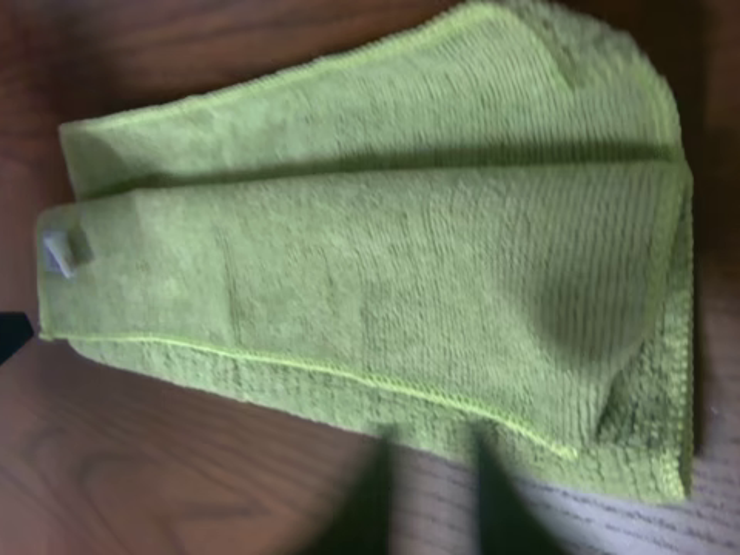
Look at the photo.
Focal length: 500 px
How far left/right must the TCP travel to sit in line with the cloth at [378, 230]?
left: 1.5 centimetres
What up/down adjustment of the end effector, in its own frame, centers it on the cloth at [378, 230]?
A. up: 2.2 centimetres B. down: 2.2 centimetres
A. up: 2.2 centimetres
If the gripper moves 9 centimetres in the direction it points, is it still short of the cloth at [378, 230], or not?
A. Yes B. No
B. No
